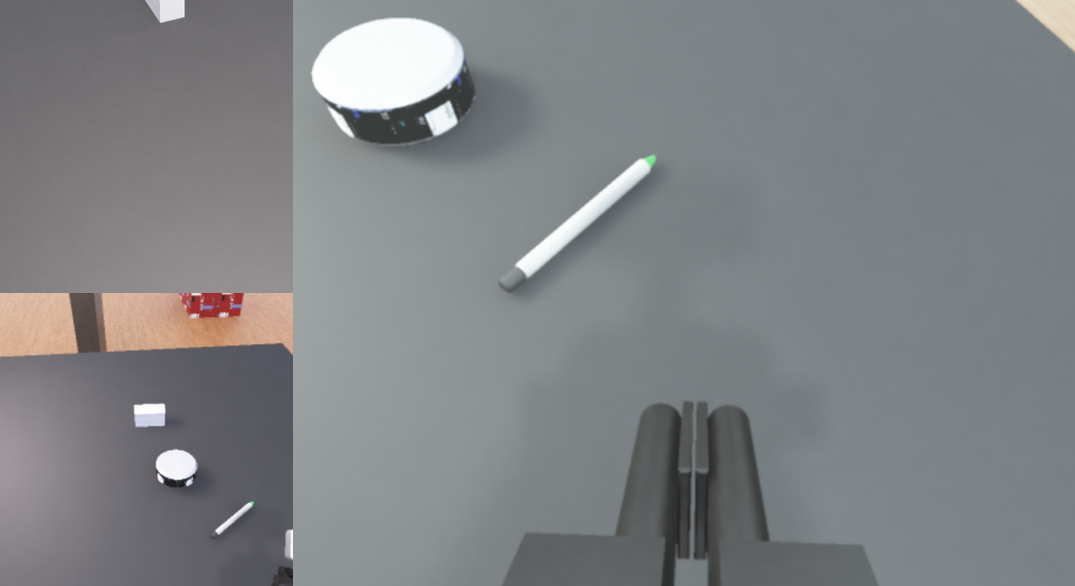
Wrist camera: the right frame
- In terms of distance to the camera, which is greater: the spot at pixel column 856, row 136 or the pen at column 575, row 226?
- The spot at pixel column 856, row 136
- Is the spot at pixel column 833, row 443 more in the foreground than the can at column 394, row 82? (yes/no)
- Yes
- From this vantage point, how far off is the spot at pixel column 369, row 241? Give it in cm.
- 29.1 centimetres
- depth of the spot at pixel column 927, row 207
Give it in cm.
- 32.2 centimetres
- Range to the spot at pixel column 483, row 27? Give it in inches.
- 15.7 inches
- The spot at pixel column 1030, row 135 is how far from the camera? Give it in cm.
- 36.1 centimetres
